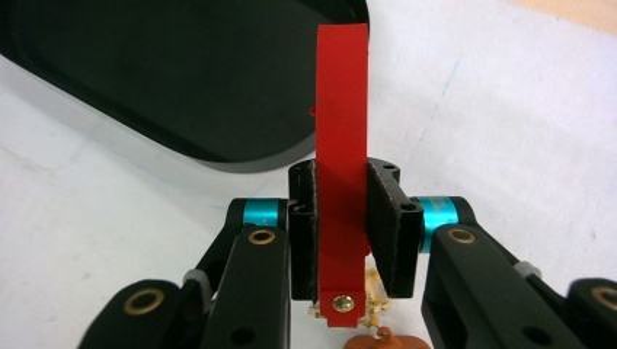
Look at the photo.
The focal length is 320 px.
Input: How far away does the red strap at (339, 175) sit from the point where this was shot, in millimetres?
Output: 95 mm.
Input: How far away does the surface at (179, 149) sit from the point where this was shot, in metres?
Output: 0.204 m.
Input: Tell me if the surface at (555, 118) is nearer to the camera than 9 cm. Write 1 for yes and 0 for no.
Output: 0
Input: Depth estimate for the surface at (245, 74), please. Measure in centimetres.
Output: 21.1 cm.
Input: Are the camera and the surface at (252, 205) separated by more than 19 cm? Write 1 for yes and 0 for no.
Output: 0
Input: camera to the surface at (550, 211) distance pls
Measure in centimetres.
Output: 17.0 cm.
